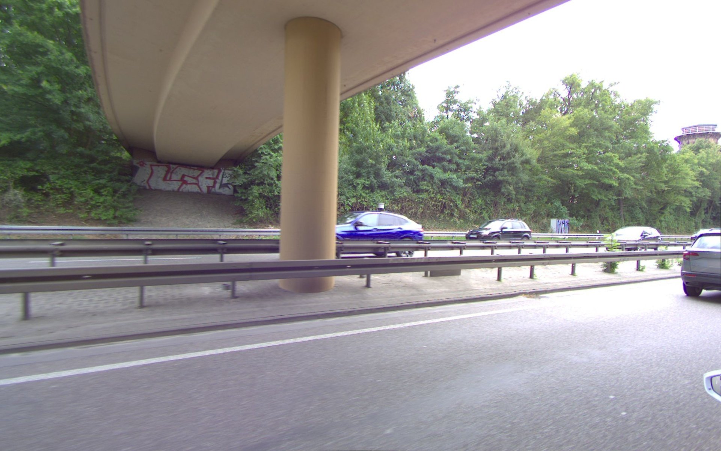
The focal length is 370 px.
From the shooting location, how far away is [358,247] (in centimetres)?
958

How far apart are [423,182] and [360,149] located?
18.7 feet

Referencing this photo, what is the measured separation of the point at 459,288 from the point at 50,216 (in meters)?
20.3

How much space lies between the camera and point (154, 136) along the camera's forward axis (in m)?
18.1

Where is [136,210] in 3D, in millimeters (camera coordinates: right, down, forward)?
(-13038, -1001, 21297)

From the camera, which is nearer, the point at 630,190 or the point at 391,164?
the point at 391,164

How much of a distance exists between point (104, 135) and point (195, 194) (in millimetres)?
6415

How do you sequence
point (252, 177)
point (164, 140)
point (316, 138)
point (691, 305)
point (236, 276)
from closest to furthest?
point (236, 276), point (316, 138), point (691, 305), point (164, 140), point (252, 177)

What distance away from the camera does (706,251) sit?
289 inches

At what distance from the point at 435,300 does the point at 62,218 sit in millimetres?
19960

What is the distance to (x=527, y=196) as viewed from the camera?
124 ft

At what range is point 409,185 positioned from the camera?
99.9 feet

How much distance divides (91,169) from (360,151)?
652 inches

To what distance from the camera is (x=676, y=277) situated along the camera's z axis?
7.68 meters

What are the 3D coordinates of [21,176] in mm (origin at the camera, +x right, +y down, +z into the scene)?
(-17961, -2641, 19433)

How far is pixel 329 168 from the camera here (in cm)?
704

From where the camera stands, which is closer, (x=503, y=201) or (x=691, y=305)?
(x=691, y=305)

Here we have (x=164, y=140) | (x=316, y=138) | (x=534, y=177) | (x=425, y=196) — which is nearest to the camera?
(x=316, y=138)

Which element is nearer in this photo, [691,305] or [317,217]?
[317,217]

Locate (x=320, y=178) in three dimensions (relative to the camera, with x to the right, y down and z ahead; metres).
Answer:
(-0.79, -0.89, 6.89)

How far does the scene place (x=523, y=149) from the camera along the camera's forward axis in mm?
32900

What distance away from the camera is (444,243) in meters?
10.5

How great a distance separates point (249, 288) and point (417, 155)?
26469 mm
